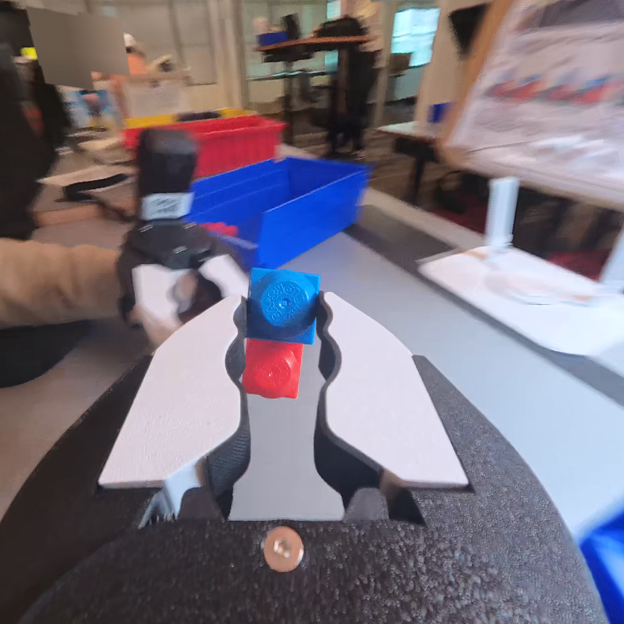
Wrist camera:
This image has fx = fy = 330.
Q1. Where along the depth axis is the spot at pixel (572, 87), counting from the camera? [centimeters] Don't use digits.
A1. Thirty-five centimetres

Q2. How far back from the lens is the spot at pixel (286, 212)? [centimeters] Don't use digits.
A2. Forty-seven centimetres

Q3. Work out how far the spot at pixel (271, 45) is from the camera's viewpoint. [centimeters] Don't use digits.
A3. Three hundred fifteen centimetres

